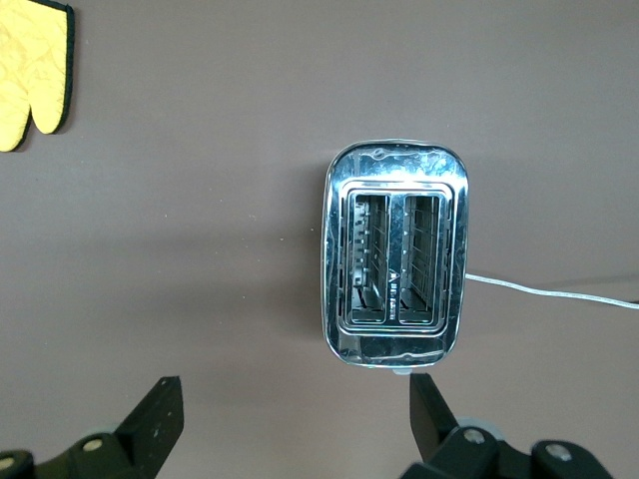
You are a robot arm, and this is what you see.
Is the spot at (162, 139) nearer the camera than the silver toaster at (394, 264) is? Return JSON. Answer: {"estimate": false}
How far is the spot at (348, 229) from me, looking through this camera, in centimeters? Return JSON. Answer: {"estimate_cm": 40.8}
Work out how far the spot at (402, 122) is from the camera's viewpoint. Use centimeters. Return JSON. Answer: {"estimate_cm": 56.6}
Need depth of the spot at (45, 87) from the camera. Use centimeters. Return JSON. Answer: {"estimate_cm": 55.6}
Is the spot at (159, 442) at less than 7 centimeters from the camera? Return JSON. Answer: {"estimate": false}
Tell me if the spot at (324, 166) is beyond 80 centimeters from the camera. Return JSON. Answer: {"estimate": false}
